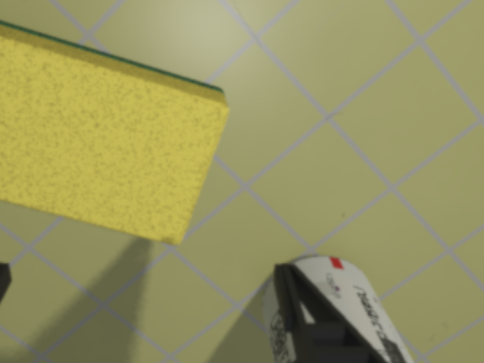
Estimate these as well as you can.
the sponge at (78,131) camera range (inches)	7.0
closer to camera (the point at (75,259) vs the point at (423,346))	point at (75,259)
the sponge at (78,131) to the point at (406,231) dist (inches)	6.2
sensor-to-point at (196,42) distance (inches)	7.6
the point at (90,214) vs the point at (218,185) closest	point at (90,214)
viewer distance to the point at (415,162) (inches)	9.0
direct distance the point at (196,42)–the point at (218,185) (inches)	2.6
